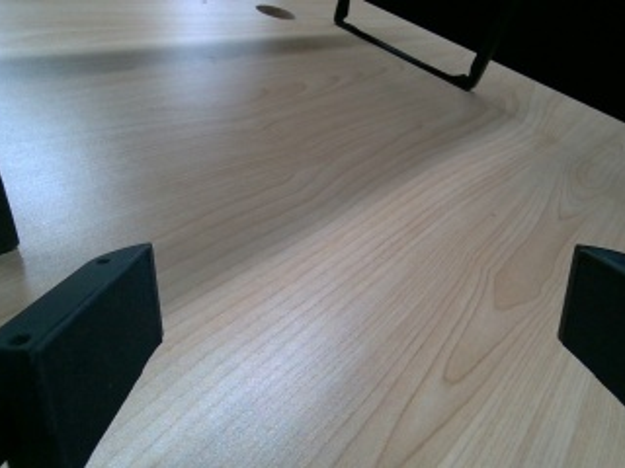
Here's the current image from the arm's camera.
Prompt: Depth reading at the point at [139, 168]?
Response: 250mm

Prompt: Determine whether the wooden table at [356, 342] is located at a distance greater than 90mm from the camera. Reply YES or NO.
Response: YES

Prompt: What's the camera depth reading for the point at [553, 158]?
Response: 423mm

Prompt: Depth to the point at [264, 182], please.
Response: 270mm

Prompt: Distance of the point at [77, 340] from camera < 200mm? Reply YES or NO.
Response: YES

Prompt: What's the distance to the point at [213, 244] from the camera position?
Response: 218mm

